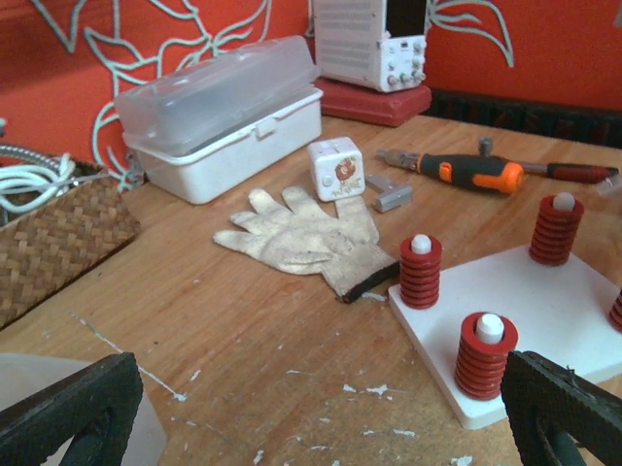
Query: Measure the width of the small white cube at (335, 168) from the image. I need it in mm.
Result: Best guess: 60 millimetres.
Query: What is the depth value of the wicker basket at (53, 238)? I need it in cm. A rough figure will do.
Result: Somewhere near 37 centimetres.
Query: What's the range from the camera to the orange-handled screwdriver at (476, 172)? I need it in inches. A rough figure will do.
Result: Its depth is about 17 inches.
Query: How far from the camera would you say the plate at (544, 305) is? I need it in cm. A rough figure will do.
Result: It's 28 centimetres away.
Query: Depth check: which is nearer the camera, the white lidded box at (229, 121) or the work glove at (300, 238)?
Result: It looks like the work glove is nearer.
